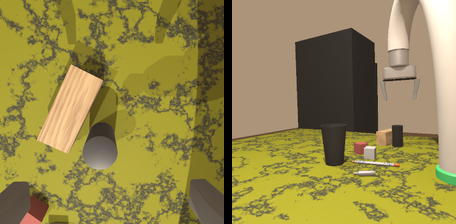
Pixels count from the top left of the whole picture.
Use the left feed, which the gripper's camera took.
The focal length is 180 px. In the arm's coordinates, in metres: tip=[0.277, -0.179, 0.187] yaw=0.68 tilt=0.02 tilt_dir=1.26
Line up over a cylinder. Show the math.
Cylinder: pixel (100, 147)
Spot straight below the gripper: (108, 143)
Error right in the image ≈ -0.009 m
Error up in the image ≈ -0.003 m
Image right, in the arm's axes = (cos(yaw), sin(yaw)) = (cos(0.68), sin(0.68)) = (0.778, 0.629)
Image up, in the arm's axes = (-sin(yaw), cos(yaw)) = (-0.629, 0.778)
Move = error right × image right + error up × image up = -0.009 × (0.778, 0.629) + (-0.003) × (-0.629, 0.778) = (-0.005, -0.008) m
Target = tip + move = (0.277, -0.179) + (-0.005, -0.008) = (0.272, -0.187) m
Length of the move = √((-0.005)² + (-0.008)²) = 0.009 m
Already lined up (within 0.02 m)? 0.009 < 0.02, so yes
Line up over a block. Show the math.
Block: pixel (70, 109)
Spot straight below the gripper: (108, 143)
Error right in the image ≈ -0.046 m
Error up in the image ≈ 0.035 m
Image right, in the arm's axes = (cos(yaw), sin(yaw)) = (cos(0.68), sin(0.68)) = (0.778, 0.629)
Image up, in the arm's axes = (-sin(yaw), cos(yaw)) = (-0.629, 0.778)
Move = error right × image right + error up × image up = -0.046 × (0.778, 0.629) + 0.035 × (-0.629, 0.778) = (-0.058, -0.002) m
Target = tip + move = (0.277, -0.179) + (-0.058, -0.002) = (0.219, -0.181) m
Length of the move = √((-0.058)² + (-0.002)²) = 0.058 m
Already lined up (within 0.02 m)? 0.058 ≥ 0.02, so no
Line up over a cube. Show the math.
Cube: pixel (35, 212)
Spot straight below the gripper: (108, 143)
Error right in the image ≈ -0.107 m
Error up in the image ≈ -0.120 m
Image right, in the arm's axes = (cos(yaw), sin(yaw)) = (cos(0.68), sin(0.68)) = (0.778, 0.629)
Image up, in the arm's axes = (-sin(yaw), cos(yaw)) = (-0.629, 0.778)
Move = error right × image right + error up × image up = -0.107 × (0.778, 0.629) + (-0.120) × (-0.629, 0.778) = (-0.008, -0.161) m
Target = tip + move = (0.277, -0.179) + (-0.008, -0.161) = (0.269, -0.340) m
Length of the move = √((-0.008)² + (-0.161)²) = 0.161 m
Already lined up (within 0.02 m)? 0.161 ≥ 0.02, so no
